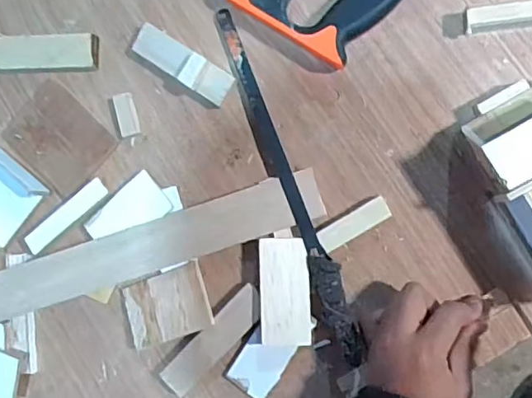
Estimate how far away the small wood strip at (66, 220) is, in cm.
49.2
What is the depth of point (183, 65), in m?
0.474
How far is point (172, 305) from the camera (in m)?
0.476
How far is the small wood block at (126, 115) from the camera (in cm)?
49.9
